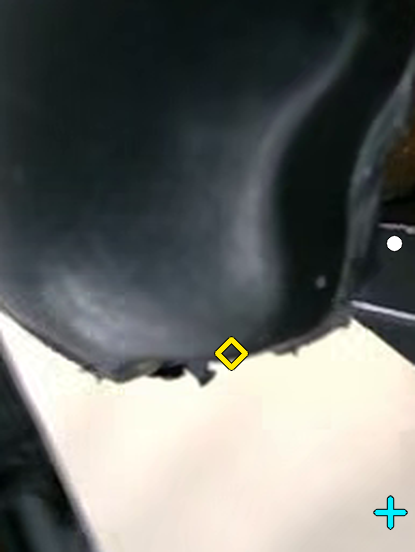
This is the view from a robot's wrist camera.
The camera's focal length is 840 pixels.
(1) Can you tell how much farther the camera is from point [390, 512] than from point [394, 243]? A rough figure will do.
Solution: ~17 inches
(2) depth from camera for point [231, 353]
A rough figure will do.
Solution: ~2 inches
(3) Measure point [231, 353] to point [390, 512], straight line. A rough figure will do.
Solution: ~18 inches
